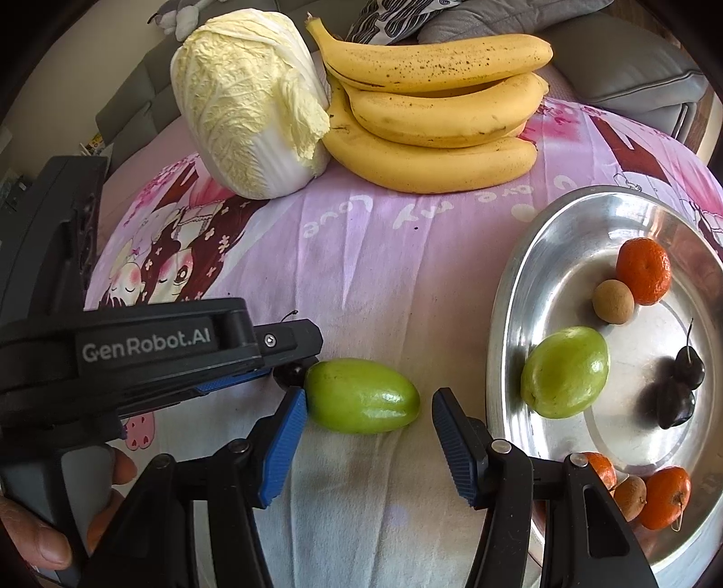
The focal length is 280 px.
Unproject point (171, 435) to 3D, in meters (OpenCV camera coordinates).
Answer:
(-0.153, 0.092, 0.165)

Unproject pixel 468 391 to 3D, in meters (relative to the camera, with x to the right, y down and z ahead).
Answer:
(0.051, 0.036, 0.129)

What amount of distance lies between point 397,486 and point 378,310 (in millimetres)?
97

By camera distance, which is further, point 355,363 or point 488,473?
point 355,363

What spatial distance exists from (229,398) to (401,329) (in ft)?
0.40

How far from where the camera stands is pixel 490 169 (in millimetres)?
164

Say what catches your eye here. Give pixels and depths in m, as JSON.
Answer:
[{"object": "green oblong fruit", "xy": [362, 396], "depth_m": 0.115}, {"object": "steel tray", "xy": [511, 317], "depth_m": 0.110}, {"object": "napa cabbage", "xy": [249, 104], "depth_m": 0.121}]

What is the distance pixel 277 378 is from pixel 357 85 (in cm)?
19.8

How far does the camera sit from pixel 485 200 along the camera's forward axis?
0.17 metres

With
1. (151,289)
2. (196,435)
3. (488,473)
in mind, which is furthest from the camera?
(151,289)

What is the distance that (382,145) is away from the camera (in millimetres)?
169

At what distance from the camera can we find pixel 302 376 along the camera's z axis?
13.9cm

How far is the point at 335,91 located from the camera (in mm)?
161

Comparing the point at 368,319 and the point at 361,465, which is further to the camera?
the point at 368,319

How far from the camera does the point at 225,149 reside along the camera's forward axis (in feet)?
0.50

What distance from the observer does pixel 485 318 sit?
0.460 ft

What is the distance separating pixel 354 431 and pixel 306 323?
0.06 metres

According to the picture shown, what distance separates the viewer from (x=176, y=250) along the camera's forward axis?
0.818ft
